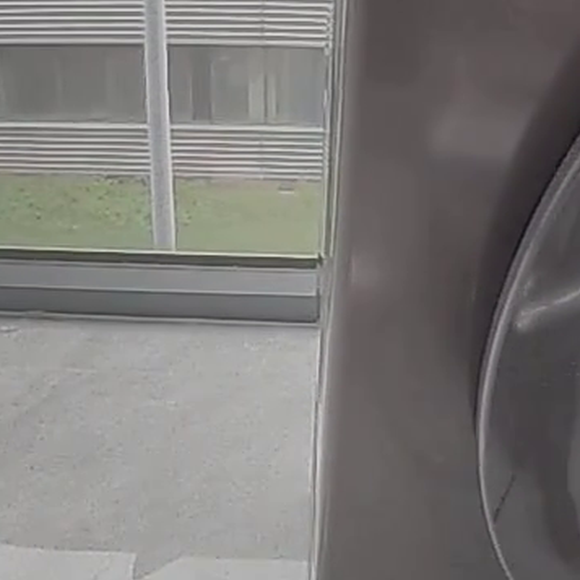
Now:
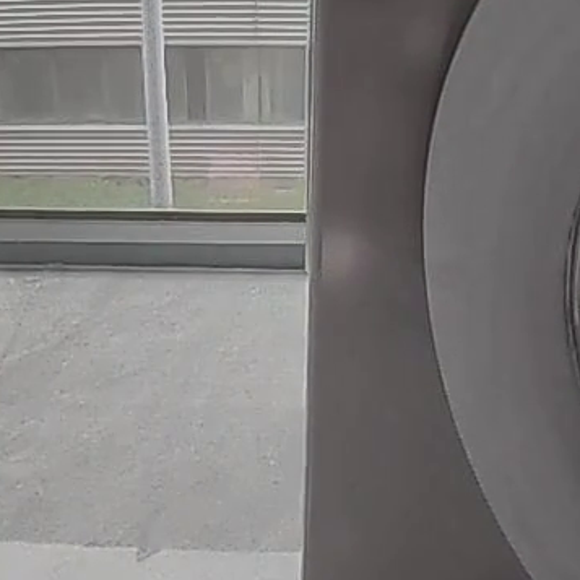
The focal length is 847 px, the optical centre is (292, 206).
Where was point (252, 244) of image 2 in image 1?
[250, 294]
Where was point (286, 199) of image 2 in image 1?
[294, 242]
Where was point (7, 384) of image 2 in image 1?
out of view
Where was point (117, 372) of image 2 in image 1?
[100, 446]
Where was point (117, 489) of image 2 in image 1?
out of view
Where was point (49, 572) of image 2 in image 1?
out of view
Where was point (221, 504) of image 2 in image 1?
out of view
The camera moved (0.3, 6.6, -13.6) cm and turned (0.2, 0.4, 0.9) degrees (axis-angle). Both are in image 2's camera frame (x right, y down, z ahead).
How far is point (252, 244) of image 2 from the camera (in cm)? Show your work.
Match in image 1: (250, 294)
Lens distortion: small
With the camera's turn undone = (250, 294) rotated by (-0.2, -0.4, -0.9) degrees = (245, 298)
Disparity in y = 298 − 244 = 54 px
Pixels from centre = 298 − 206 = 92 px
Depth = (focal length × move down − pixels from centre × move ahead) ÷ disparity = (847 × 6.6 − 92 × (-13.6)) ÷ 54 = (5590.2 − (-1251.2)) ÷ 54 = 6841.4 ÷ 54 = 126.7 cm
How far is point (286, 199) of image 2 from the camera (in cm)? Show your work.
Match in image 1: (294, 242)
Lens distortion: small
With the camera's turn undone = (294, 242) rotated by (-0.2, -0.4, -0.9) degrees = (289, 245)
Disparity in y = 245 − 199 = 46 px
Pixels from centre = 245 − 206 = 39 px
Depth = (focal length × move down − pixels from centre × move ahead) ÷ disparity = (847 × 6.6 − 39 × (-13.6)) ÷ 46 = (5590.2 − (-530.4)) ÷ 46 = 6120.6 ÷ 46 = 133.1 cm
